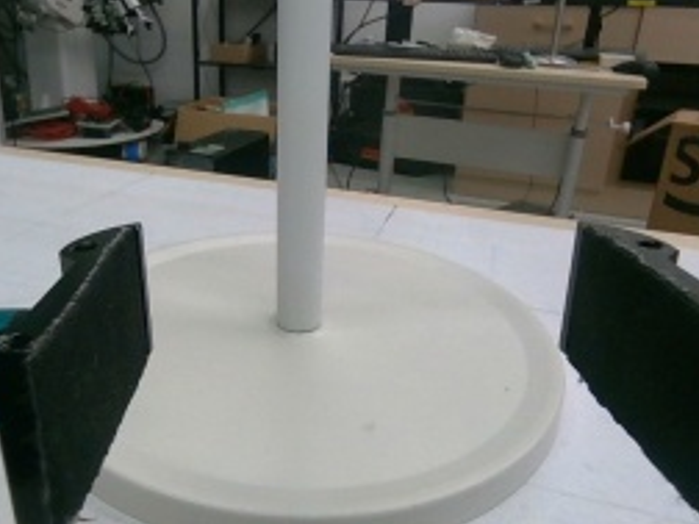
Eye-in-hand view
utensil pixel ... not visible
